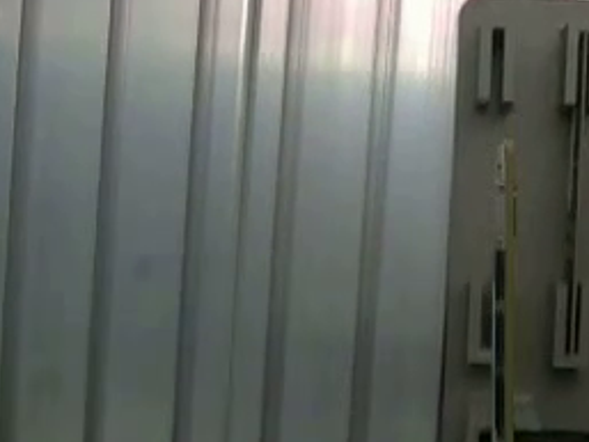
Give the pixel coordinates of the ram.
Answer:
(500, 333)

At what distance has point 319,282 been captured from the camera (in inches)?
16.07

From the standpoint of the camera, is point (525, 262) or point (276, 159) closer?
point (525, 262)

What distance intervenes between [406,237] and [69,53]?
0.562 feet

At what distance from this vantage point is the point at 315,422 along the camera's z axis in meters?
0.41

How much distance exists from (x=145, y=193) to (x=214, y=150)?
3.6cm

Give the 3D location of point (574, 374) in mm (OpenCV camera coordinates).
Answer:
(121, 67, 377)

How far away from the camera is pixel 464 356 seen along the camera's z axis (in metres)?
0.39

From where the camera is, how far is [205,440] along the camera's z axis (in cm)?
41.8

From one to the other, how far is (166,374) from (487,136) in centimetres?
17.8

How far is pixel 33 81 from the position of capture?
43.1cm

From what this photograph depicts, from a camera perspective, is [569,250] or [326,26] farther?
[326,26]

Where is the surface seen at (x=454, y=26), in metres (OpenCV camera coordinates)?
(0.071, -0.087, 0.397)

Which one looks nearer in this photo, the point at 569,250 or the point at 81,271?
the point at 569,250

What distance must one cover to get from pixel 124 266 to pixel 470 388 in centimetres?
16.4

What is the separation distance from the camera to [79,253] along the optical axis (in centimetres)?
42.7

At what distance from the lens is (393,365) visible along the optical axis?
1.317 feet

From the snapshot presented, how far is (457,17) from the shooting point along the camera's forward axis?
1.290ft
